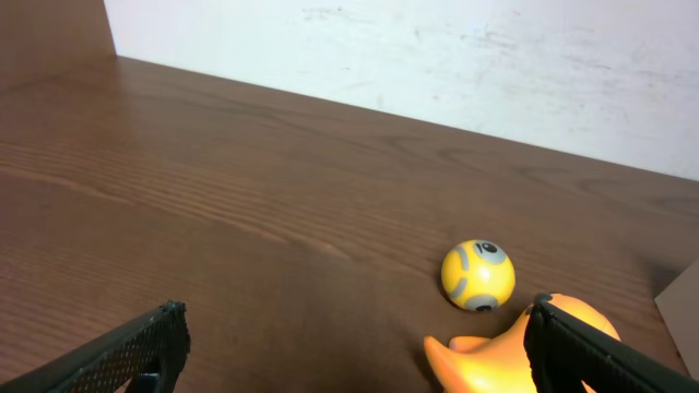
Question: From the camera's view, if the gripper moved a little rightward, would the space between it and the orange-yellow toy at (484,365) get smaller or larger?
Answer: Smaller

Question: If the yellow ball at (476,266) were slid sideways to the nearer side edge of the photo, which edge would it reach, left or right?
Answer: Right

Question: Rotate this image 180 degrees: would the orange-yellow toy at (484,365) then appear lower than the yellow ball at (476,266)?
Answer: No

